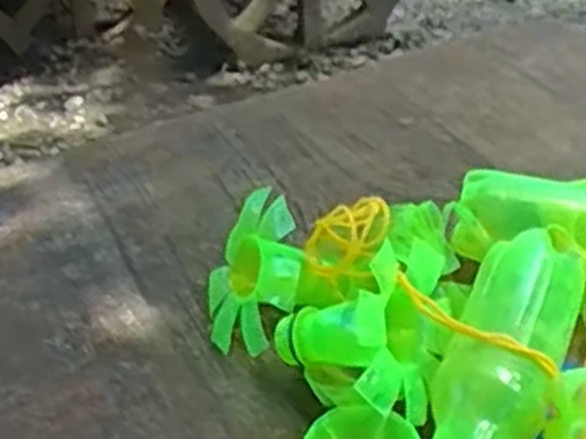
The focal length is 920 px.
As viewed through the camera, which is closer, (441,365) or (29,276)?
(441,365)

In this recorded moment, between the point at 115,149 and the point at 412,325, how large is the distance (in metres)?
0.34

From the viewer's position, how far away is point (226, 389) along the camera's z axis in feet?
1.64

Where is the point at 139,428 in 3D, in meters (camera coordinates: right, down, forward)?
(-0.081, 0.110, 0.478)

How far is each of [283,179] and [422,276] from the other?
224 mm

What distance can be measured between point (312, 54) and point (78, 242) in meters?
2.04

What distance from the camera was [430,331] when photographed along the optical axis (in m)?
0.47

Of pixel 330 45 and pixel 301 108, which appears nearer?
pixel 301 108

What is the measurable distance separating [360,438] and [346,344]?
0.155 feet

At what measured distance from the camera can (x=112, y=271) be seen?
58.7cm

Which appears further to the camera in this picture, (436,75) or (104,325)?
(436,75)

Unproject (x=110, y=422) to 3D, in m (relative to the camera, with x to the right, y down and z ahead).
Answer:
(-0.097, 0.108, 0.483)

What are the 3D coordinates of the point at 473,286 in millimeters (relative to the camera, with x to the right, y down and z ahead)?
(96, 36, 493)

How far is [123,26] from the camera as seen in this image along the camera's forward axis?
2647 millimetres

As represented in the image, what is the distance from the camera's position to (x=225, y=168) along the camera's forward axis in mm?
691

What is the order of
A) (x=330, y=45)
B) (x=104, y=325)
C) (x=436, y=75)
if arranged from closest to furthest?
(x=104, y=325)
(x=436, y=75)
(x=330, y=45)

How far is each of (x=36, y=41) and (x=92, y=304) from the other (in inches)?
82.58

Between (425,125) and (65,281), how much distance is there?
1.013ft

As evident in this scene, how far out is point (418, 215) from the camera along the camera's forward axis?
507mm

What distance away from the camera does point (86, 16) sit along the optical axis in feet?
8.84

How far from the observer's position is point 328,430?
0.45m

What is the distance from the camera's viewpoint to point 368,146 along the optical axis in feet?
2.32

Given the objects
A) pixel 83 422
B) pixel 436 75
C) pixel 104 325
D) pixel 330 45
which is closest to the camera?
pixel 83 422
